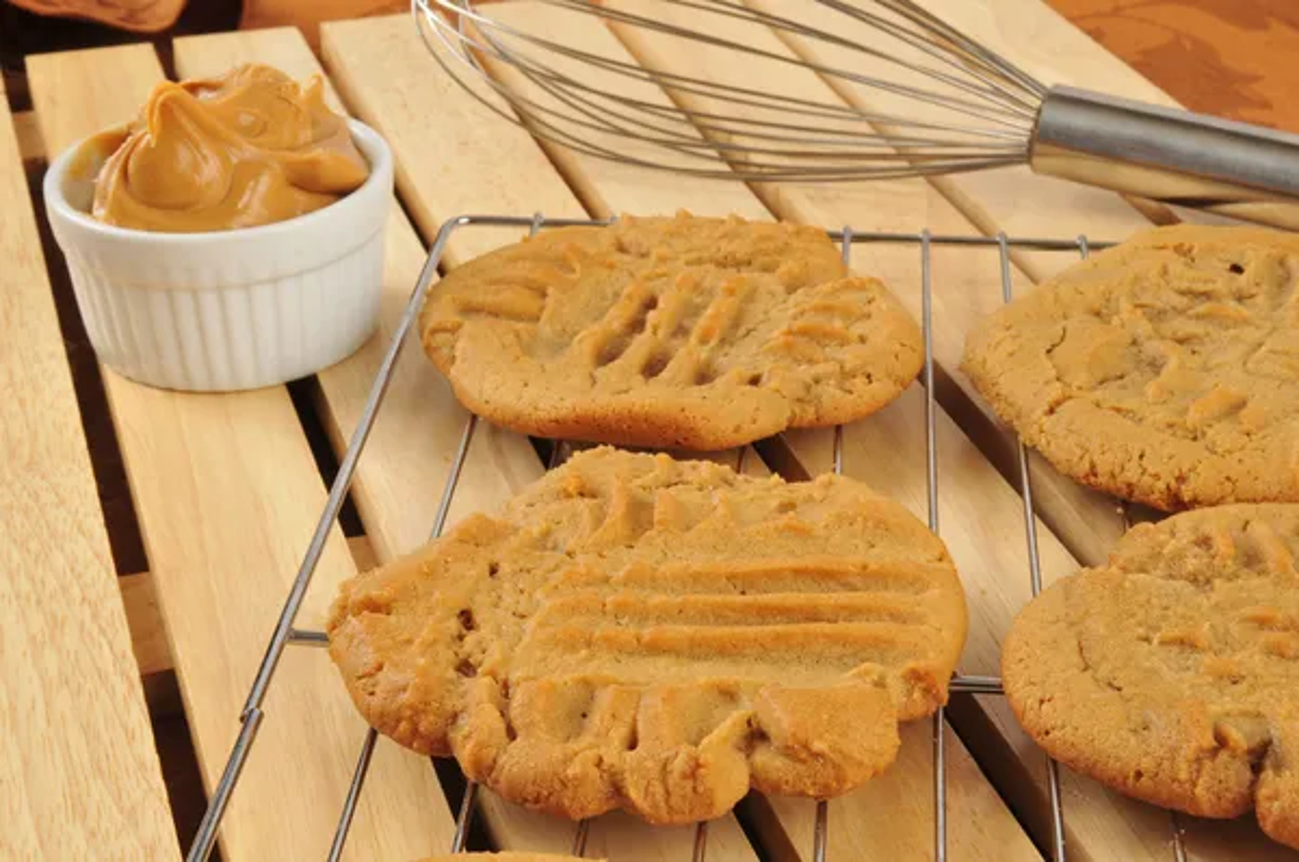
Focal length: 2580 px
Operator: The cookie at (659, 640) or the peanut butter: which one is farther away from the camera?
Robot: The peanut butter is more distant.
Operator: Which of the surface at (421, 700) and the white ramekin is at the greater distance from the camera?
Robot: My answer is the white ramekin.
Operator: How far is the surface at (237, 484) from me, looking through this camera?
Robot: 0.515 meters or so.
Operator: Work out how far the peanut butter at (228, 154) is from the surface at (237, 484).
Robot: Roughly 0.066 meters.
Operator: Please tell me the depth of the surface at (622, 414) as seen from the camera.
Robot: 0.494 meters from the camera.
